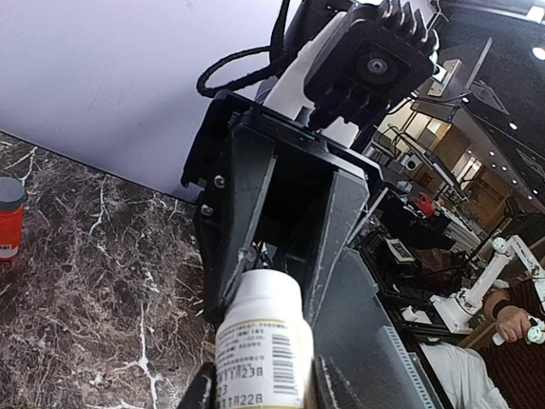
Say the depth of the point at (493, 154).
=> 438.9 cm
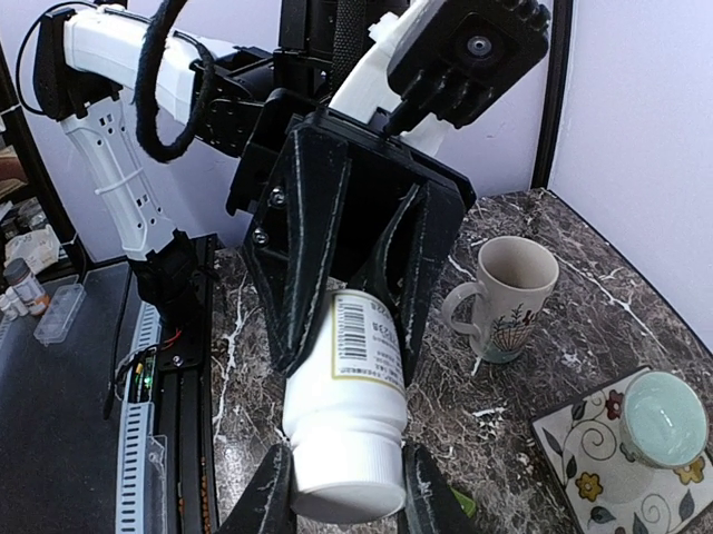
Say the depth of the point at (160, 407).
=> 42.7 cm
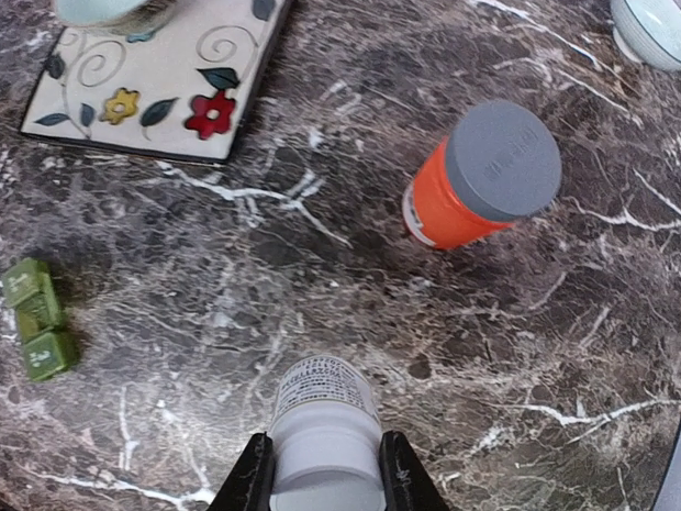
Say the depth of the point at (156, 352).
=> 23.0 cm
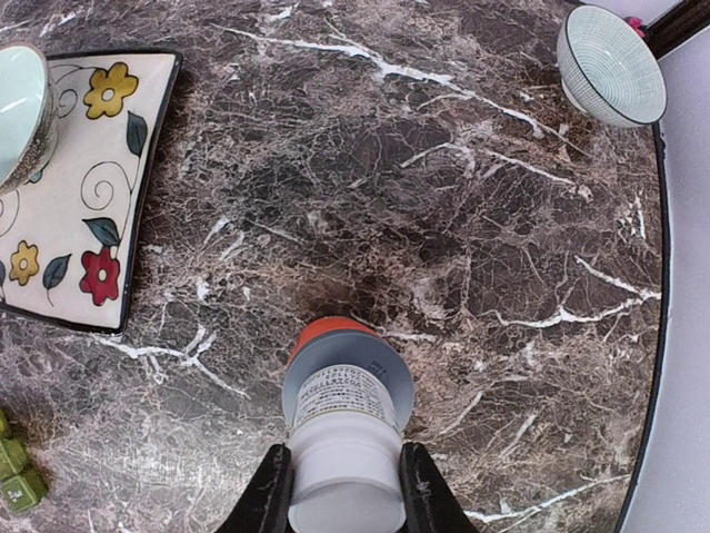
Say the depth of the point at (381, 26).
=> 26.4 cm
